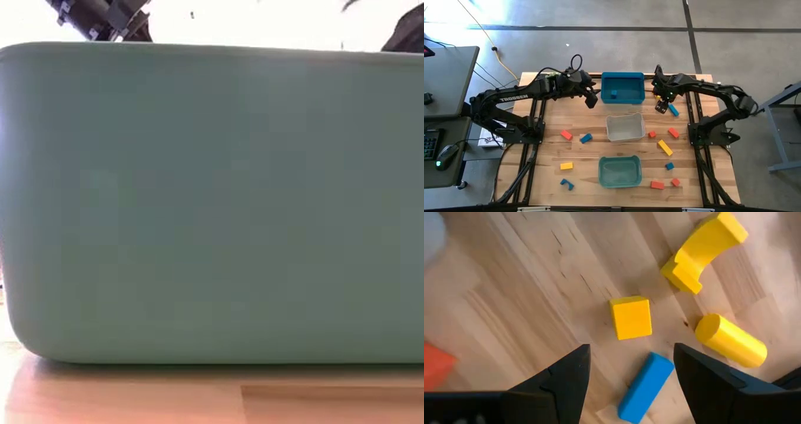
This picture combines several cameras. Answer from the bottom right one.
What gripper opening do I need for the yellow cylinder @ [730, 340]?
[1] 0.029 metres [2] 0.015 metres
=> [1]
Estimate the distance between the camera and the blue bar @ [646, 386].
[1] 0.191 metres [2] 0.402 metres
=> [1]
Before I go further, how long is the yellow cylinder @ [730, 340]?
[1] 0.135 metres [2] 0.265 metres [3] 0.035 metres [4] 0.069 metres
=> [4]
